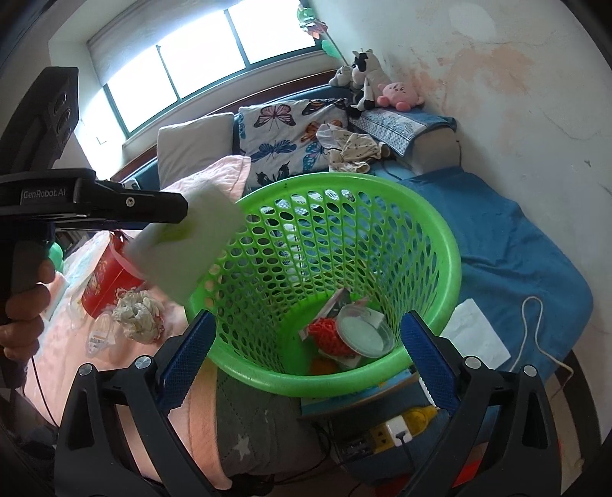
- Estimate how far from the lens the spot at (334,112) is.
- About 1088 millimeters
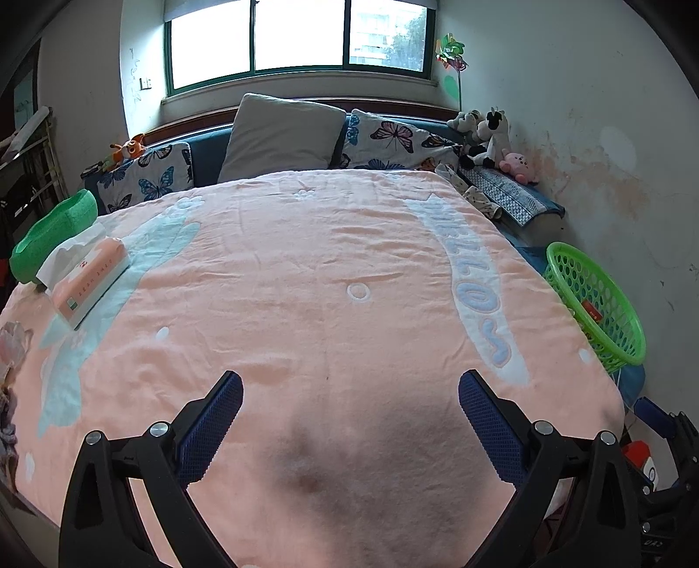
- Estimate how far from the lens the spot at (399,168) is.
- About 1122 millimeters
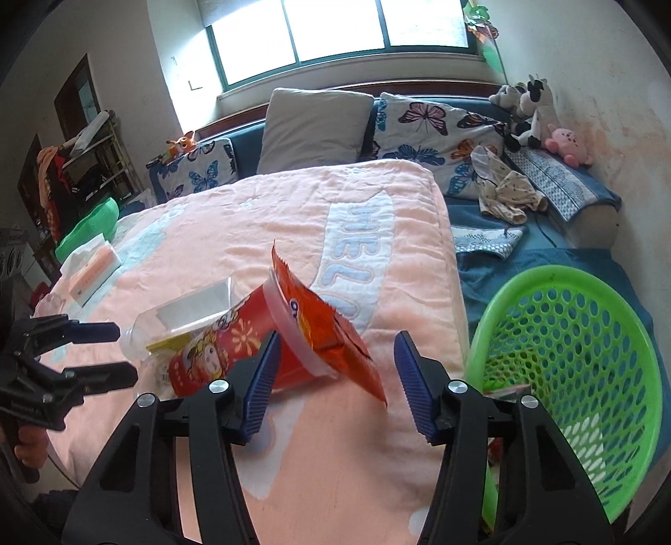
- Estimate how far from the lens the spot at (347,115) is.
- About 993 millimeters
